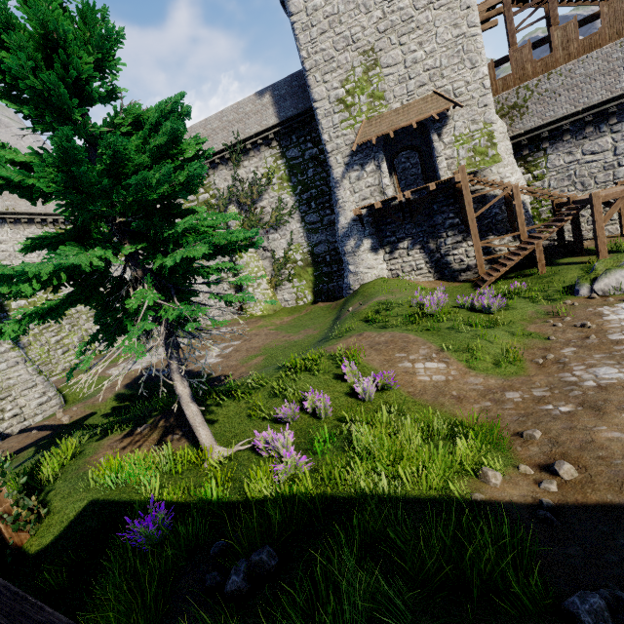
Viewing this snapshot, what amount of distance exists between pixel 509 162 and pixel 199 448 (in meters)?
21.4

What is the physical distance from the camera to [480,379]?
8.07m

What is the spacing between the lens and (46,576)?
453 cm

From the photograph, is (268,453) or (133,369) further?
(133,369)

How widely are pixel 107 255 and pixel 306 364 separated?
6508 millimetres

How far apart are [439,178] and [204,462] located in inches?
768

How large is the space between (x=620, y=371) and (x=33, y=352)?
108ft

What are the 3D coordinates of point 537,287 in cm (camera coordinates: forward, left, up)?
(1404, -1016, 112)

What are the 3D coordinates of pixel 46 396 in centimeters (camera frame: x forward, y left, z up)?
(1603, 1365, -433)

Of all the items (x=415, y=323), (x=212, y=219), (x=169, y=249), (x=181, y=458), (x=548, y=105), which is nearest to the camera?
(x=212, y=219)

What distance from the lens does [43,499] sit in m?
6.45

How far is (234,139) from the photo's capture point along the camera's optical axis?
2433 cm

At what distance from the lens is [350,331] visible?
13344mm

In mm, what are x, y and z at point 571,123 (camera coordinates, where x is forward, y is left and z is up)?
(18125, -15095, 10960)

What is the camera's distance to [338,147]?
20156 mm

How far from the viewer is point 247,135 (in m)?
24.0

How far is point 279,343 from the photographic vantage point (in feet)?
61.0

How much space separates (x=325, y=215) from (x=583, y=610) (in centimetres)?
2414

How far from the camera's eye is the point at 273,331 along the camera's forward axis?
21.6m

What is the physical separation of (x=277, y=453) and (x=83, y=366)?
4580 mm

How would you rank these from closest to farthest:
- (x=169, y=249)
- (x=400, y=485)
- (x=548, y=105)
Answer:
(x=400, y=485)
(x=169, y=249)
(x=548, y=105)

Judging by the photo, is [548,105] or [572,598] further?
[548,105]

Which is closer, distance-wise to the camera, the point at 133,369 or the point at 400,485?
the point at 400,485
